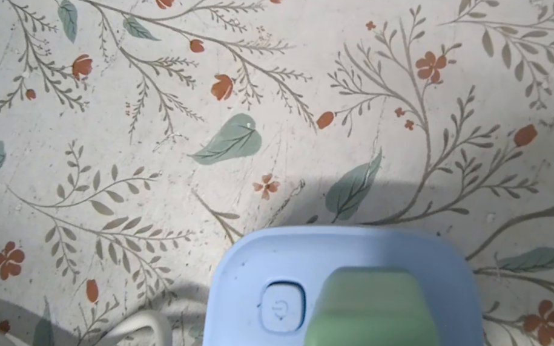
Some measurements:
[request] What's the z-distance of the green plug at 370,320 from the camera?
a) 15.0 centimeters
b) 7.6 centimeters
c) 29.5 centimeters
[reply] b)
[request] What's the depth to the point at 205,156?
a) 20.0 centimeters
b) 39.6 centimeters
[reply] a)
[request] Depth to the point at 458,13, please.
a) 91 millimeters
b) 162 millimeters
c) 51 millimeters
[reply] b)
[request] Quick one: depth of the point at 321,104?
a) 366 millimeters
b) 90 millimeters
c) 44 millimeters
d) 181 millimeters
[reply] d)
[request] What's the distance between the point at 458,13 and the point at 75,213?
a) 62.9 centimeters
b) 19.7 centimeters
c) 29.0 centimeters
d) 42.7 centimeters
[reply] b)
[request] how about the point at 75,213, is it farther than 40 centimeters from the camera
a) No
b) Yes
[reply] a)
